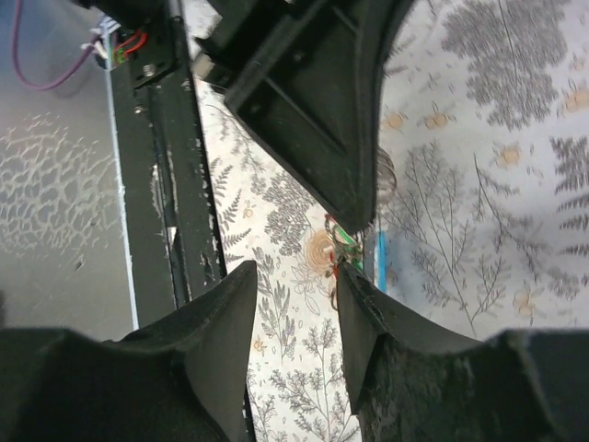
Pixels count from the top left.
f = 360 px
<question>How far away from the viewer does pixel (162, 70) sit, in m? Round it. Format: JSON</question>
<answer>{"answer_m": 0.43}</answer>
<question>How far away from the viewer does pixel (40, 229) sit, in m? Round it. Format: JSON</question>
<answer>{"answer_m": 0.50}</answer>
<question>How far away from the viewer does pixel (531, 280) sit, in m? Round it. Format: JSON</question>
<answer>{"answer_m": 0.26}</answer>
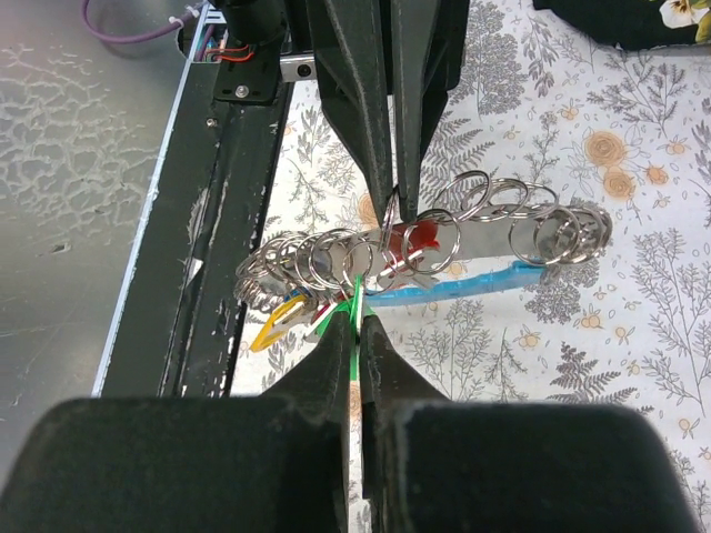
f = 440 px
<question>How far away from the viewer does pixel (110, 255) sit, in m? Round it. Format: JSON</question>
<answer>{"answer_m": 0.45}</answer>
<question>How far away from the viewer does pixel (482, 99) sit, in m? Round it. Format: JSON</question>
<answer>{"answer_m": 0.47}</answer>
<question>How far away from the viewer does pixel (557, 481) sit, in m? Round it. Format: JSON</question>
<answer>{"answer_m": 0.03}</answer>
